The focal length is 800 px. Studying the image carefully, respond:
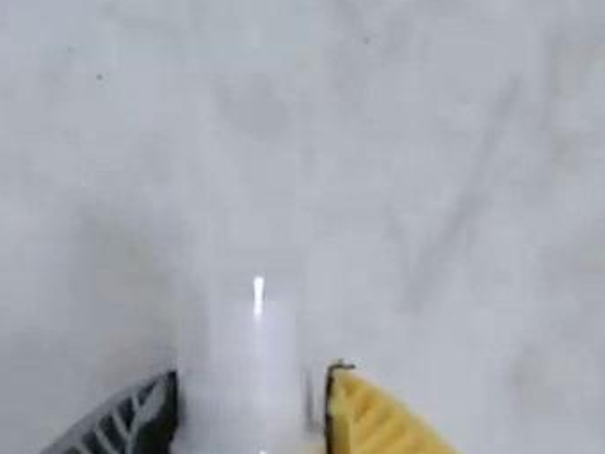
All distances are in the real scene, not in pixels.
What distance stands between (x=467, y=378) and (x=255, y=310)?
4.7 centimetres

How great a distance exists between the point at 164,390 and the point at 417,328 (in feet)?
0.159

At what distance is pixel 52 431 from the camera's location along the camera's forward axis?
5.67 inches

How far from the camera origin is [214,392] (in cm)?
11.7

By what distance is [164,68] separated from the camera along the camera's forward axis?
5.81 inches

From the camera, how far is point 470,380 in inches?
5.74

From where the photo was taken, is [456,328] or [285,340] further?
[456,328]

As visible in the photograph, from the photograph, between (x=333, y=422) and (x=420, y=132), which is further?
(x=420, y=132)

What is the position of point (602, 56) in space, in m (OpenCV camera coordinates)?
(0.054, -0.031, 0.150)

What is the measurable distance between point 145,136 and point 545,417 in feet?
0.291

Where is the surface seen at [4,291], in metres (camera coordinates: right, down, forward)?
(-0.055, 0.012, 0.145)

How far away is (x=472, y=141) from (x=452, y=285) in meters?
0.026

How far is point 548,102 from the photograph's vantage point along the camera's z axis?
0.149 meters

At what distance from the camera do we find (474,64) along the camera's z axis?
0.149m

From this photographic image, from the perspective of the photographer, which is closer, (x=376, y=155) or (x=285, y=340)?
(x=285, y=340)

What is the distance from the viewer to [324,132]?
14.8 cm

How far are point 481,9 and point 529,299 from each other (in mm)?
53

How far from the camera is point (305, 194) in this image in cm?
14.7

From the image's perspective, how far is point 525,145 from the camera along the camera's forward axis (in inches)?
5.85

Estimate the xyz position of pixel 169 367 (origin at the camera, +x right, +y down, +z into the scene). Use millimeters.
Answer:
(-24, 26, 145)

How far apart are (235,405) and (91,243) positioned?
47mm
